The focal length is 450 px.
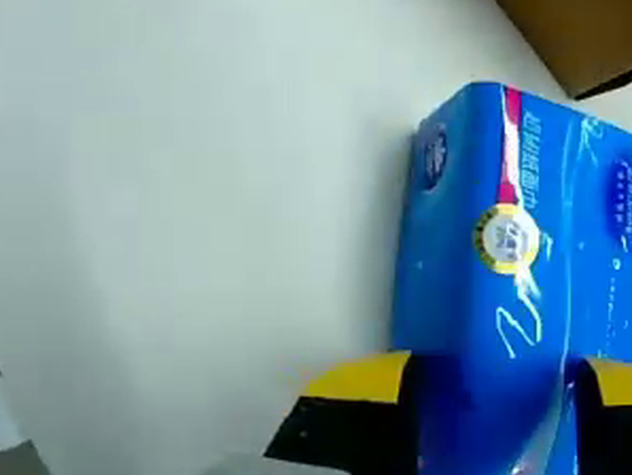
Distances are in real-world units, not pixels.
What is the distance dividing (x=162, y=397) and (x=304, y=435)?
0.08m

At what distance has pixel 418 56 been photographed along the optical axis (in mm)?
169

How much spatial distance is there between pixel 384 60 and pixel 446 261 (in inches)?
3.57

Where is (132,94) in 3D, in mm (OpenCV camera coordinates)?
(-69, -45, 145)

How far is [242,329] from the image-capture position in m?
0.15

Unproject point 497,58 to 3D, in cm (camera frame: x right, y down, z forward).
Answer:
(7.9, -8.1, 17.7)

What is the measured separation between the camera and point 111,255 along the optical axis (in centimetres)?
14.0

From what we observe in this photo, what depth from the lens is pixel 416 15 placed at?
0.17m

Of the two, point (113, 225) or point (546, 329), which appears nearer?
point (546, 329)

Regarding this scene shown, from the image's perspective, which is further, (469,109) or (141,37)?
(141,37)

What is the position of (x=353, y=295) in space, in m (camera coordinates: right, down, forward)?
(0.012, 0.020, 0.156)

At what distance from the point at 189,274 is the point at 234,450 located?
0.199 ft

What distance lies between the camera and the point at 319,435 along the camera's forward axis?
8.2 centimetres

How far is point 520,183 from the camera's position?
0.11 metres

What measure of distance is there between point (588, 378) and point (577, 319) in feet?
0.07

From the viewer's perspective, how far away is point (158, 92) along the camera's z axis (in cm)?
14.6

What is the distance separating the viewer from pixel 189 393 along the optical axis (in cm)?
14.2

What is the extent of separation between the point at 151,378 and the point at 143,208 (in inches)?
2.15

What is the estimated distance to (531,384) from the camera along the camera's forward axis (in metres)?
0.10

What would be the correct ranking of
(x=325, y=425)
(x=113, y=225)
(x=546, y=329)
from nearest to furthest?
(x=325, y=425), (x=546, y=329), (x=113, y=225)

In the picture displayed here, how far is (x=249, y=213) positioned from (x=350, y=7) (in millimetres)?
91

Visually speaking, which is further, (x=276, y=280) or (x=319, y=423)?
(x=276, y=280)

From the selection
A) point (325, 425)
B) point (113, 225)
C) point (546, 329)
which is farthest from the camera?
point (113, 225)
